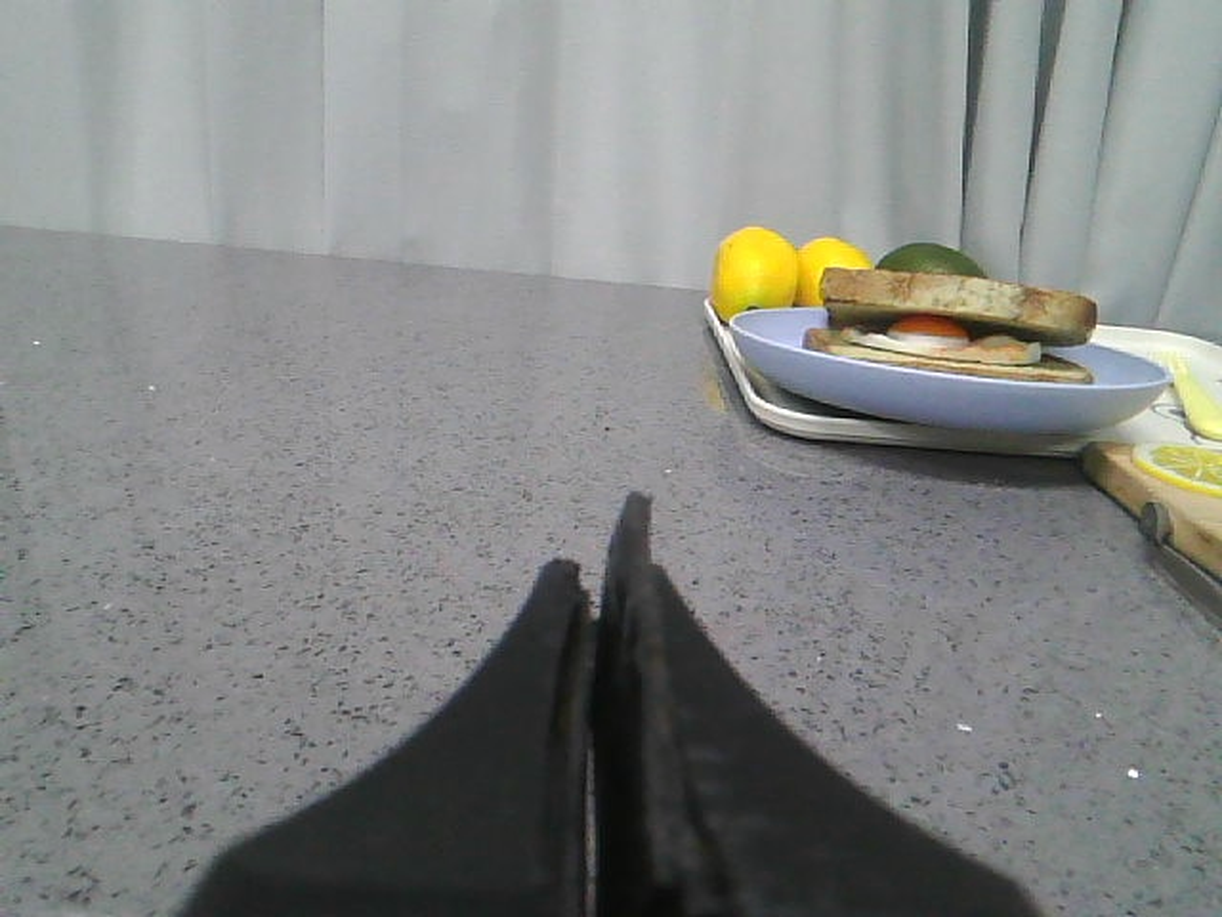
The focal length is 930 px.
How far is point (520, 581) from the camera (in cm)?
31.9
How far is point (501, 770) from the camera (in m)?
0.07
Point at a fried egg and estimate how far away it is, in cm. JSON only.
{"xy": [930, 327], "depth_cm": 50.0}
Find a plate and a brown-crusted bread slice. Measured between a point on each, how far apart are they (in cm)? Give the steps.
Plate: pixel (919, 381), depth: about 41.7 cm
Brown-crusted bread slice: pixel (957, 300), depth: about 48.3 cm
Offset in the image plane: about 6.0 cm
Depth offset = 48.3 - 41.7 = 6.6 cm
Distance = sqrt(offset in the image plane^2 + depth offset^2) = sqrt(6.0^2 + 6.6^2) = 8.9 cm
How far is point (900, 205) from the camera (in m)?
0.77
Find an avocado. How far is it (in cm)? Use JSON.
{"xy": [927, 258], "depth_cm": 66.0}
